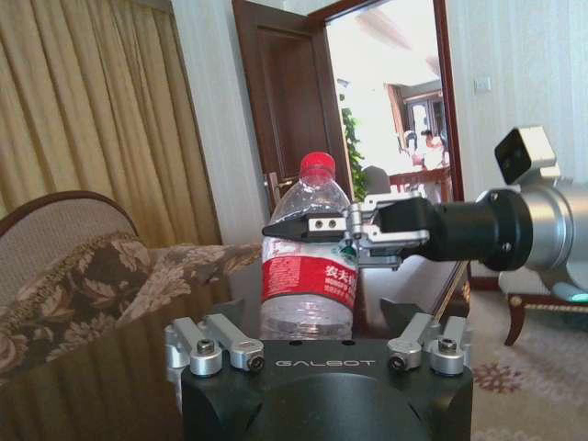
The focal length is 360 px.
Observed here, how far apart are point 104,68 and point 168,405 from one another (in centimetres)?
262.8

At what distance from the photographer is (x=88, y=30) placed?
2.307 m

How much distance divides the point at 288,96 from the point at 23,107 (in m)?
1.527

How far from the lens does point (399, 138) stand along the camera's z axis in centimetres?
314.3

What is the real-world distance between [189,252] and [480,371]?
1388mm

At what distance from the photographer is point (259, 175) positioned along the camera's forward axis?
2.289 metres

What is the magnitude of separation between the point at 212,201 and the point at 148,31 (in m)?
1.366

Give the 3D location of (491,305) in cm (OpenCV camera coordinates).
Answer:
(118.8, 48.8, 218.0)

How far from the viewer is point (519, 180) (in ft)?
1.016

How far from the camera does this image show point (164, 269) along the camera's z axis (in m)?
1.489

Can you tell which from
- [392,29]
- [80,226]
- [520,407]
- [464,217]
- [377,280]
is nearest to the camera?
[464,217]

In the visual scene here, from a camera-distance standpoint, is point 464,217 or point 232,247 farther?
point 232,247

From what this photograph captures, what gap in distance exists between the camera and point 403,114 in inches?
124.61

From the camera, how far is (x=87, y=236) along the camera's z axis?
1.604 m

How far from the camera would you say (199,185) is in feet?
9.825

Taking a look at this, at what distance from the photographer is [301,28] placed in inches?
98.56

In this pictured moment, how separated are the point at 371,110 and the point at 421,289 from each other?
278.9cm

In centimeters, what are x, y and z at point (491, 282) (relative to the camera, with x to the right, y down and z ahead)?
(128.1, 37.5, 234.1)

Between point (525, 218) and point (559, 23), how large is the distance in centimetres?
227.9

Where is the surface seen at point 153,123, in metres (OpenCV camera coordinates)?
(-1.046, -0.752, 2.679)

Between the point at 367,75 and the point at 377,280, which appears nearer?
the point at 377,280

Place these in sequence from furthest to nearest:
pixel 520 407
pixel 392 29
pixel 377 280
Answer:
pixel 392 29, pixel 520 407, pixel 377 280

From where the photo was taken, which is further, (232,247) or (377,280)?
(232,247)
